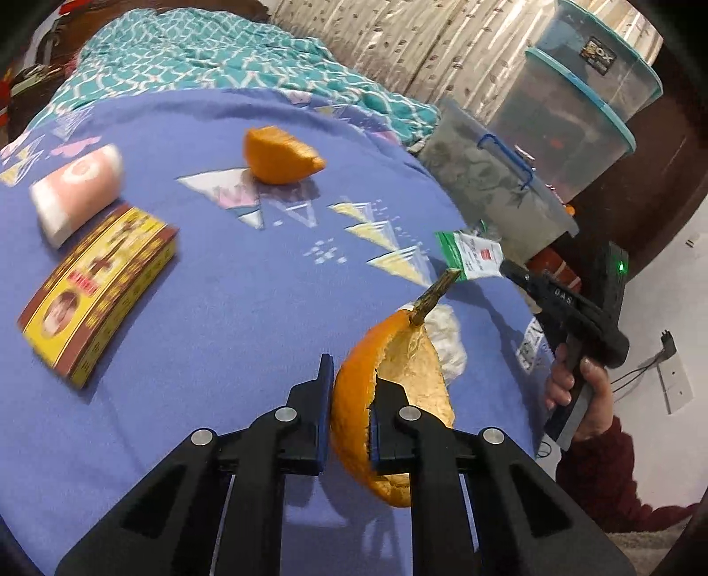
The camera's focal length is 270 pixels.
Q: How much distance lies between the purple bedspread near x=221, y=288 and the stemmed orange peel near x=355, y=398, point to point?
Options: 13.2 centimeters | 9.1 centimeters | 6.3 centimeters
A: 13.2 centimeters
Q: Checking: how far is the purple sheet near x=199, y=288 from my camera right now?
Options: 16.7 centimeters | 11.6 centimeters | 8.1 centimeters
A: 16.7 centimeters
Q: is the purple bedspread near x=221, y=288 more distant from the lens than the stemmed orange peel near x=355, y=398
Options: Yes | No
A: Yes
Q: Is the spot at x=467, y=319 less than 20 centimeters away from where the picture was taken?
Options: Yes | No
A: No
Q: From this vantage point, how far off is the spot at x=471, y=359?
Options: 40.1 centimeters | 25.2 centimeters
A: 25.2 centimeters
